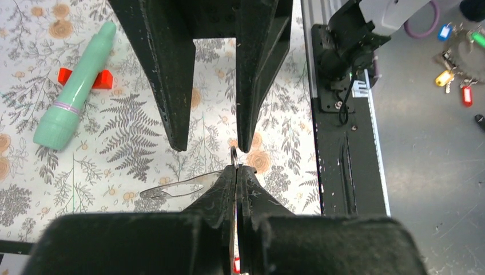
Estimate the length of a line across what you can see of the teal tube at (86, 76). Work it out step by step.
Actual span ≈ 23.0 cm
Edges: (45, 146), (115, 28)
Span in the image = sqrt((115 - 45)^2 + (146 - 28)^2) = 137 px
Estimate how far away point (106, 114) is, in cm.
41.8
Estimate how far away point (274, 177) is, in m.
0.433
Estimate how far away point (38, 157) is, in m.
0.386
